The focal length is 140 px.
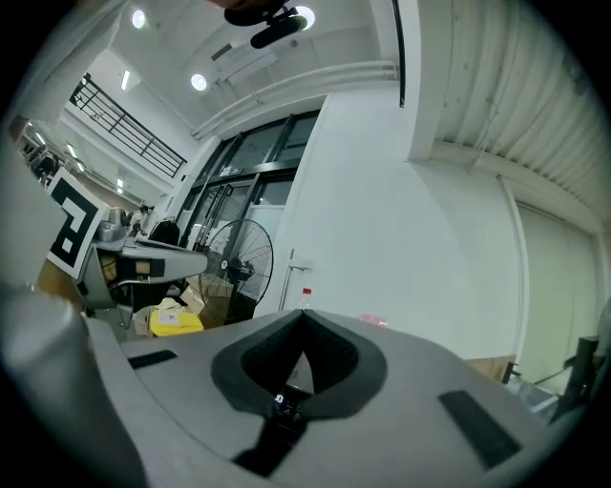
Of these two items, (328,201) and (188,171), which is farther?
(188,171)

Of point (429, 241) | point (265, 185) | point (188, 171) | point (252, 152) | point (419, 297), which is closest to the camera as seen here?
point (419, 297)

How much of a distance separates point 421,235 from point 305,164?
1.388m

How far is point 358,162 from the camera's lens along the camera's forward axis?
1331 mm

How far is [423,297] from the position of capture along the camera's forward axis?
79.3 centimetres

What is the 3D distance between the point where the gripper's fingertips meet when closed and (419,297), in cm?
110.1

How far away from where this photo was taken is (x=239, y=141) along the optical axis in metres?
3.602

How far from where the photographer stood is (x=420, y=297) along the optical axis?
80.0 cm

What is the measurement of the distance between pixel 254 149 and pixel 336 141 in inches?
100.40

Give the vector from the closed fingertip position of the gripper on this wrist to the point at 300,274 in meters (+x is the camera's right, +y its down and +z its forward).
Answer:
(-0.043, 0.214, 1.058)

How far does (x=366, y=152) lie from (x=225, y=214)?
93.66 inches

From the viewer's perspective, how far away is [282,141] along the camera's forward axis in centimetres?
268.1

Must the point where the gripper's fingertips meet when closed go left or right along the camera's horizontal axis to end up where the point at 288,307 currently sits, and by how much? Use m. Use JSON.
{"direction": "left", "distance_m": 0.134}

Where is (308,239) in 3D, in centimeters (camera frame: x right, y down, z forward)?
(2.1, -1.7, 123.8)

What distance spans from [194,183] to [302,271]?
4532mm

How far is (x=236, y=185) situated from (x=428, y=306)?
3.185 metres

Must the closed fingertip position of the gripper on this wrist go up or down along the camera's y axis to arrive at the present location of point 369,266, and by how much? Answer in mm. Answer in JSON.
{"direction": "down", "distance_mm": 129}

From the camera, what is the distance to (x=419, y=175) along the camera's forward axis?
1.060 meters

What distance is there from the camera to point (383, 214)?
108.1 cm

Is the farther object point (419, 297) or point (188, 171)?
point (188, 171)

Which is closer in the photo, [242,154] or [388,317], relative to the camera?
[388,317]

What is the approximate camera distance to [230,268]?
1049 millimetres

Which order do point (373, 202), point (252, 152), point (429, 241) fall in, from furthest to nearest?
point (252, 152)
point (373, 202)
point (429, 241)

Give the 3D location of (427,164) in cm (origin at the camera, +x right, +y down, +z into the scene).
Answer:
(117.6, -75.4, 105.6)

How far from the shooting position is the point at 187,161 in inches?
164.12

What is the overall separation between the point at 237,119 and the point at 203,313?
5.185m

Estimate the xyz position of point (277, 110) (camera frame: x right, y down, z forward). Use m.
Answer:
(-0.743, -3.382, 2.892)
